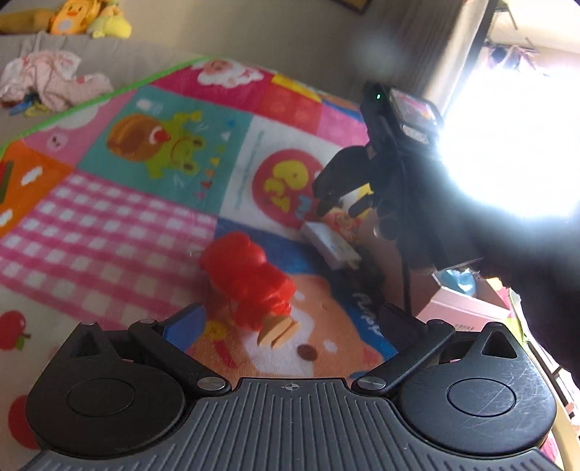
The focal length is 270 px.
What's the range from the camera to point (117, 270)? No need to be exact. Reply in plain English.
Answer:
Point (117, 270) appears at a camera distance of 18 centimeters.
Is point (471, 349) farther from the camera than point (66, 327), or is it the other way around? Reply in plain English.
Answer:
Of the pair point (471, 349) and point (66, 327), the one farther out is point (66, 327).
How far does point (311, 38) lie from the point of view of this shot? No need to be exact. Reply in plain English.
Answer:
The camera depth at point (311, 38) is 99 centimeters.
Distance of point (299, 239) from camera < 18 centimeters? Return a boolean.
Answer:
False
